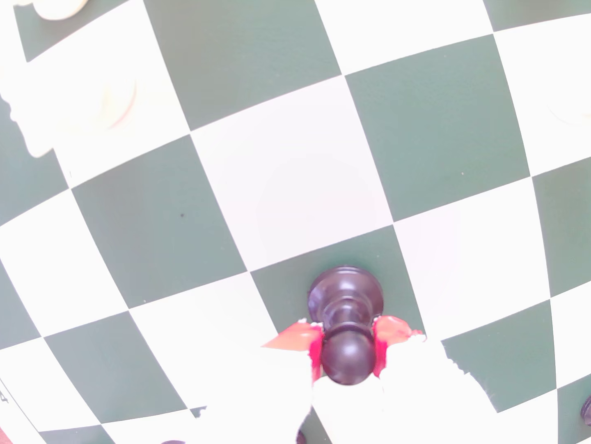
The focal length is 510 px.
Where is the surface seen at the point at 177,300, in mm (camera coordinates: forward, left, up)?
(130, 31, -21)

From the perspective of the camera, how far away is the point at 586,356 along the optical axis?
5.25 inches

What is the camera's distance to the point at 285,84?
0.110 meters

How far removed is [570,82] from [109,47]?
0.113 metres

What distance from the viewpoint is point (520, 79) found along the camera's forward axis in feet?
0.349

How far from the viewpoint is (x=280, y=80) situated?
10.9cm

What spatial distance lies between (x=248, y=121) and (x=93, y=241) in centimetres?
5.3

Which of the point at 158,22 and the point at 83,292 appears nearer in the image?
the point at 158,22

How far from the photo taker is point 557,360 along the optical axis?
134mm

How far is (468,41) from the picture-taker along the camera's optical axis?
104mm

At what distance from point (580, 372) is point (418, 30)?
0.387 feet

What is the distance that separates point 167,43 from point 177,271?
2.25 inches

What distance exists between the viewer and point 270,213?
120 mm

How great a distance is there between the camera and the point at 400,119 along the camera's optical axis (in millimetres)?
111

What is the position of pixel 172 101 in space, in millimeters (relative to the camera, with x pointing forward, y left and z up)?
(112, 29, 28)

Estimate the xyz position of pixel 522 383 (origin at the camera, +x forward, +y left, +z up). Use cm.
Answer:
(13.7, -7.0, -5.0)

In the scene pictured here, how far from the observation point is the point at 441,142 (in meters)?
0.113

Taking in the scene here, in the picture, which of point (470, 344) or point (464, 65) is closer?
point (464, 65)

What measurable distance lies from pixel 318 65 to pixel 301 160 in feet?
0.073

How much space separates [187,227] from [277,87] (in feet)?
0.132
